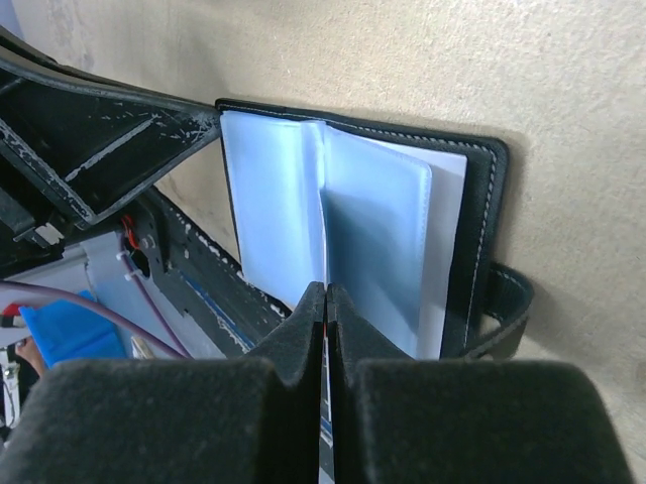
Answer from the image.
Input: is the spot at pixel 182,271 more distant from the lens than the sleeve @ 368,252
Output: Yes
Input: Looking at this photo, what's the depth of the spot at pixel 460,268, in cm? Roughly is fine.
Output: Roughly 14 cm.
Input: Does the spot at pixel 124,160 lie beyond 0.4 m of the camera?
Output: No
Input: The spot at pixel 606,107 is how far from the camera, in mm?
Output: 95 mm or so.
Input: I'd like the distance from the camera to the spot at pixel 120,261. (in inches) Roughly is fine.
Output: It's 20 in away.
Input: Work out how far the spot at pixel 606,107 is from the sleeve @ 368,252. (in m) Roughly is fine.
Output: 0.09 m
